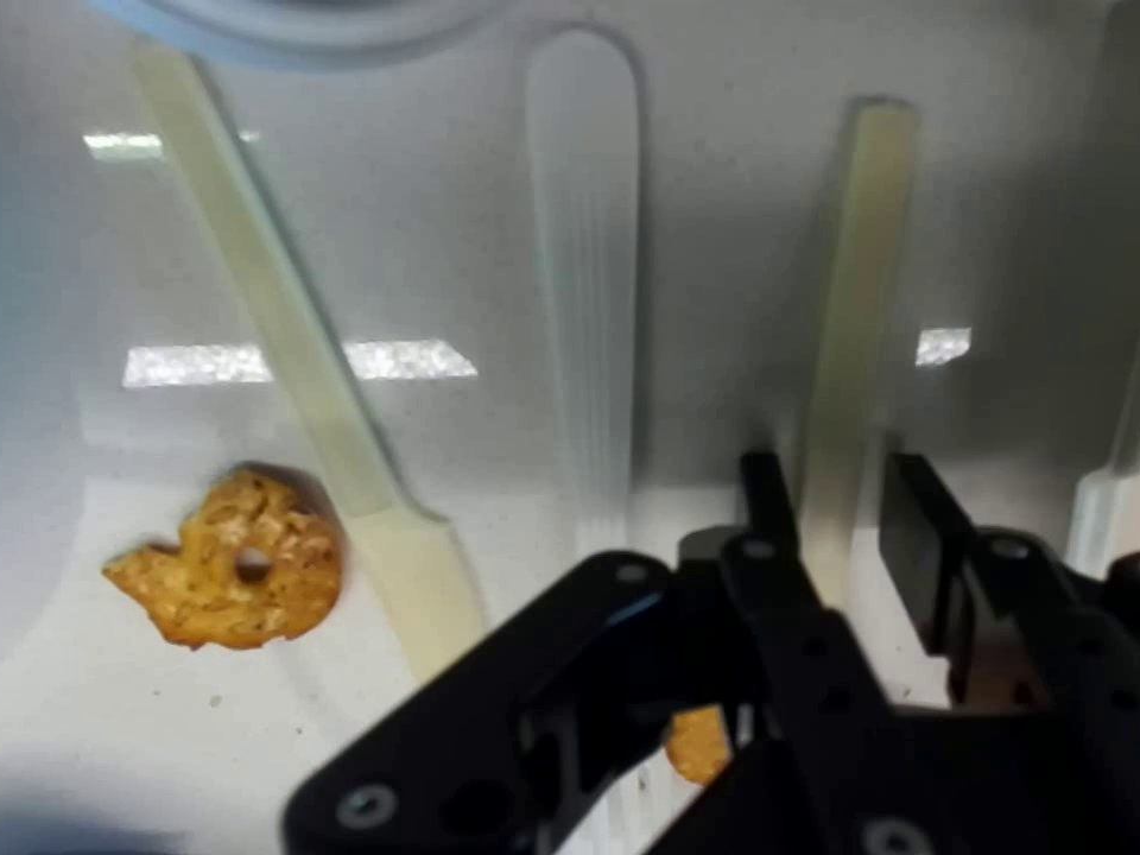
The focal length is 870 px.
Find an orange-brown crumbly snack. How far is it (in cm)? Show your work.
Location: (221, 597)
Endpoints: (192, 514), (280, 635)
Span in the image = sqrt((280 - 192)^2 + (635 - 514)^2) = 150 px
Physical span ≈ 2.8 cm
Distance from the camera = focal length * physical span / span in the image = 870 * 2.8 / 150 = 16.2 cm
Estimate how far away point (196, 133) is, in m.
0.13
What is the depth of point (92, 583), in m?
0.16
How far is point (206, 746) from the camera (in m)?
0.18
